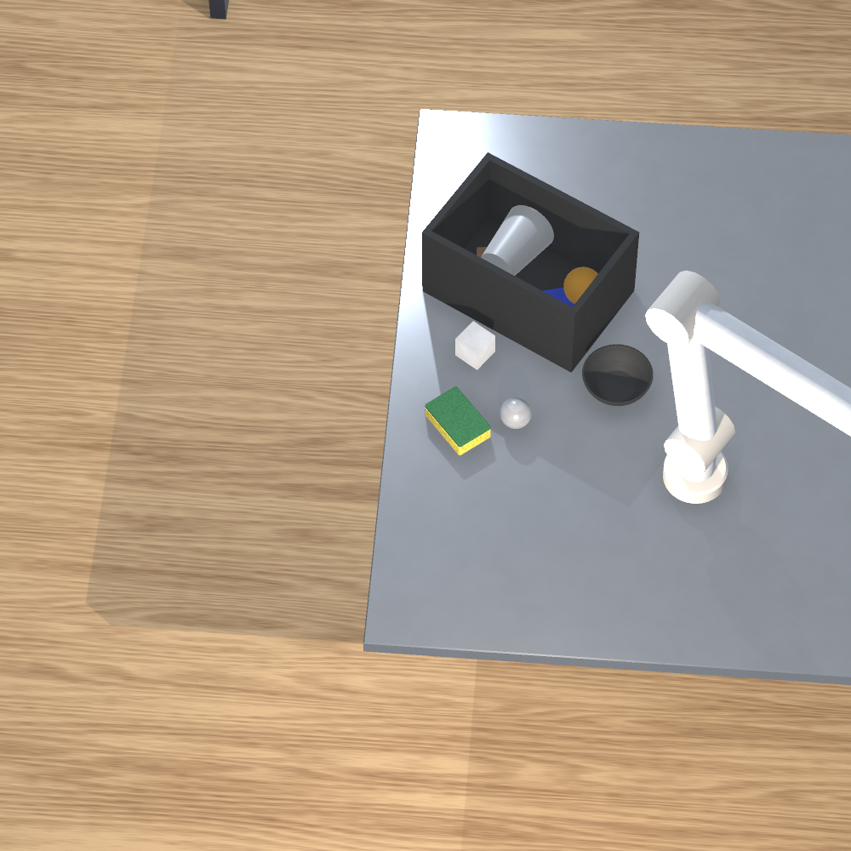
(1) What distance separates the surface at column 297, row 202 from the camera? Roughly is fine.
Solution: 6.4 metres
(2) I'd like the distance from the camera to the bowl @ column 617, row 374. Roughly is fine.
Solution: 5.2 metres
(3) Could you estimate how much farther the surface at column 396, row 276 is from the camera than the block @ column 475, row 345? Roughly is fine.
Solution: 1.1 metres
